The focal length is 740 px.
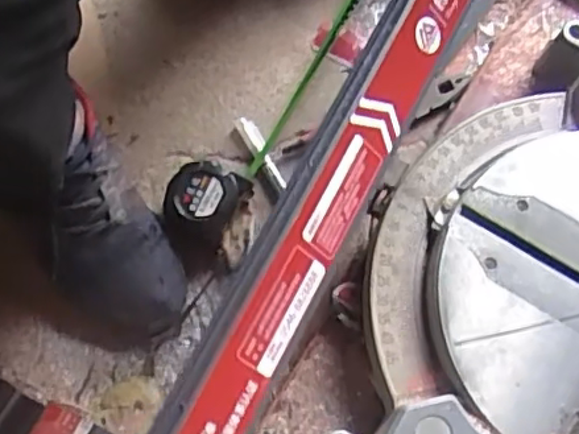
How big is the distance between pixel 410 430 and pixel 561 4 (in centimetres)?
45.3

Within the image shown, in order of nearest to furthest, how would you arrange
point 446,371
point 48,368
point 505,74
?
point 446,371 → point 48,368 → point 505,74

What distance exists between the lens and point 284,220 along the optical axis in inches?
16.35

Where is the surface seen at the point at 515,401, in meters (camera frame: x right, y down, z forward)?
(0.164, 0.135, 0.535)

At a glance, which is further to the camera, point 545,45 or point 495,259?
point 545,45

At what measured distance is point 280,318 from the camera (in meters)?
0.406

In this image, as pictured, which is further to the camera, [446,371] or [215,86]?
[215,86]

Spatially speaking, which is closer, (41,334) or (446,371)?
(446,371)

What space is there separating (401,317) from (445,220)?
84 mm

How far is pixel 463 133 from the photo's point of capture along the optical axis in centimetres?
63.0

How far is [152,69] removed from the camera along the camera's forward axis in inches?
29.10

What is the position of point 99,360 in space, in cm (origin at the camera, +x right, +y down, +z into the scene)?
(-16.6, 12.6, 64.1)

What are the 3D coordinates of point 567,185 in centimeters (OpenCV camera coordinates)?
(22.7, -2.6, 60.4)

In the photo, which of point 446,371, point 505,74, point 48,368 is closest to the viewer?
point 446,371

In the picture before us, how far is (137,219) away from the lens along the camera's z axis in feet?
2.067

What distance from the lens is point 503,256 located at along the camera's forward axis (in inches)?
22.52

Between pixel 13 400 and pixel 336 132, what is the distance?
1.120 feet

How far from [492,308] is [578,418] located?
3.85 inches

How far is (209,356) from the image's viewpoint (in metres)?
0.388

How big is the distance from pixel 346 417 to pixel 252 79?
1.123 ft

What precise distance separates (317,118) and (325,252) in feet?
1.046

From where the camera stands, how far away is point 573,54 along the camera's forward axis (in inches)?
27.24

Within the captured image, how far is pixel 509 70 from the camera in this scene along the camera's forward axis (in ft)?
2.332
